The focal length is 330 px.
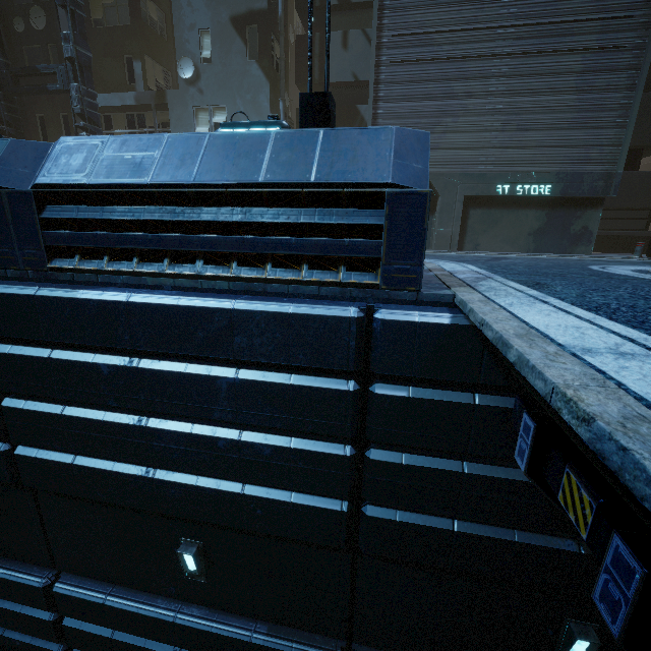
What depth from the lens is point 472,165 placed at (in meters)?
12.8

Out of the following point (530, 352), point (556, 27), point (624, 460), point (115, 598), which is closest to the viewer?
point (624, 460)

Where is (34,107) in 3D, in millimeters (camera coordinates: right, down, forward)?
(-15290, -11448, 17078)

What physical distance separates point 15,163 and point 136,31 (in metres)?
17.5

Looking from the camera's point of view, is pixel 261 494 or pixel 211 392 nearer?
pixel 211 392

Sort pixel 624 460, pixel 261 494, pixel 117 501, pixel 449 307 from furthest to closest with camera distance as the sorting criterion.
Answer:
pixel 117 501 > pixel 261 494 > pixel 449 307 > pixel 624 460

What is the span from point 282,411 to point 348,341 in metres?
1.35

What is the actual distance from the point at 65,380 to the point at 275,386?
3331 mm

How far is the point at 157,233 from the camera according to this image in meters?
4.71

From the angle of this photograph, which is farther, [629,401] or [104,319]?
[104,319]

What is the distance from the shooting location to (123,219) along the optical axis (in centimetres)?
458

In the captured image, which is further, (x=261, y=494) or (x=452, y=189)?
(x=452, y=189)

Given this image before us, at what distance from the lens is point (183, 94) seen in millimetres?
15500

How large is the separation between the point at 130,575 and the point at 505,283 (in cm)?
849

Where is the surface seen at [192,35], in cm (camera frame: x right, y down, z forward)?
(-602, -1316, 1475)

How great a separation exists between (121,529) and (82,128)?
1735 cm

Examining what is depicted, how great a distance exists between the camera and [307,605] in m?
5.51

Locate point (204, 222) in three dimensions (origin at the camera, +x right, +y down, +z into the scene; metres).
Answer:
(-1.66, -1.42, 4.49)

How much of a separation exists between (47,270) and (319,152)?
446cm

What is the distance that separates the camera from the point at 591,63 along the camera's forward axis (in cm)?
1127

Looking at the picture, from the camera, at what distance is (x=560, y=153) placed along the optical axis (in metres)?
12.1

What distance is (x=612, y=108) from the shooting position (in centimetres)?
1148

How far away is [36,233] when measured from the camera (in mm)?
4824
